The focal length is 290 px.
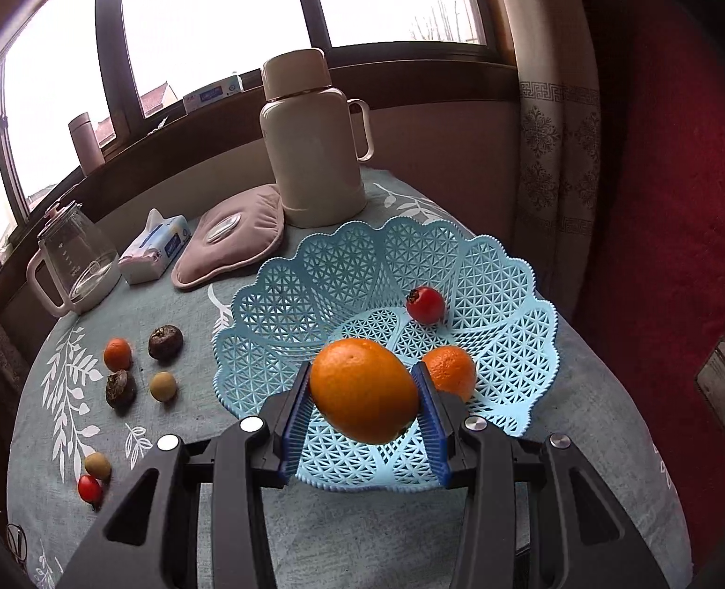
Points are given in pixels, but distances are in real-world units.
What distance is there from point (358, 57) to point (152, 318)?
72.1 centimetres

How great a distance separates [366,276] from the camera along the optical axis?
0.838ft

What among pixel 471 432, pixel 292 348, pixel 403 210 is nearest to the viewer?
pixel 471 432

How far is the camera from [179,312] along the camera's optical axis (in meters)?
0.29

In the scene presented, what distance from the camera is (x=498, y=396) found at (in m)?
0.15

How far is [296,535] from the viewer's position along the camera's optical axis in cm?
11.9

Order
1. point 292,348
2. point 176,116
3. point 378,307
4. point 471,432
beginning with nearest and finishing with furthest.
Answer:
point 471,432
point 292,348
point 378,307
point 176,116

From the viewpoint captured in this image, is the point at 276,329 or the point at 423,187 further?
the point at 423,187

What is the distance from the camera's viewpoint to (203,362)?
0.757 ft

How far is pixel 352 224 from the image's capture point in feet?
0.82

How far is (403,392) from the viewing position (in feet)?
0.32

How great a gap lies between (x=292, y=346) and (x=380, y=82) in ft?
1.97

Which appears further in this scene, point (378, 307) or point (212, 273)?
point (212, 273)

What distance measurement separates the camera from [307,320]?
23.4cm

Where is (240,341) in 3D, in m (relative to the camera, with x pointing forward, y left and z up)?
(0.187, 0.086, -0.032)

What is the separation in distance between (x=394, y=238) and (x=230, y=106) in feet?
1.61

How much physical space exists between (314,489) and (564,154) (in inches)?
34.53

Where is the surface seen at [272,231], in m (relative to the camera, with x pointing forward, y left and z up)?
(0.334, 0.110, 0.076)

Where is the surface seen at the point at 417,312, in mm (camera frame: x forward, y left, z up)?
(214, -41, -13)

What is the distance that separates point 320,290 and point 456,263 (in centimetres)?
11.7

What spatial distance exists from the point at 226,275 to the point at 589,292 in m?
1.04

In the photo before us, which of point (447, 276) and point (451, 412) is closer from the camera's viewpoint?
point (451, 412)

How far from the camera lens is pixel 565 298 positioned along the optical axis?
2.686 ft
